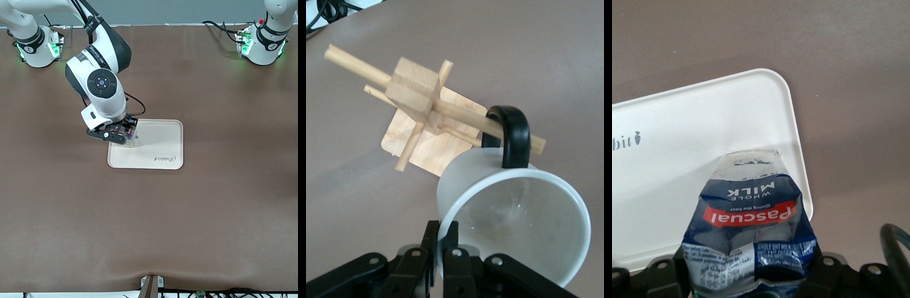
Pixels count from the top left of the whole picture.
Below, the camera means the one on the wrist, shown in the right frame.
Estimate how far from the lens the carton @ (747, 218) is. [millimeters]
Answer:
133 mm.
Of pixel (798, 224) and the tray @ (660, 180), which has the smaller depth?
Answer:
Pixel (798, 224).
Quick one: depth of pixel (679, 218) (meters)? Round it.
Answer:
0.32 m.
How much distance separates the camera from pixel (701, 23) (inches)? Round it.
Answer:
10 in.
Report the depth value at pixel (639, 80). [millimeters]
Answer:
280 mm.
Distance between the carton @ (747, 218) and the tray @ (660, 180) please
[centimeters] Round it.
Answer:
21 cm.
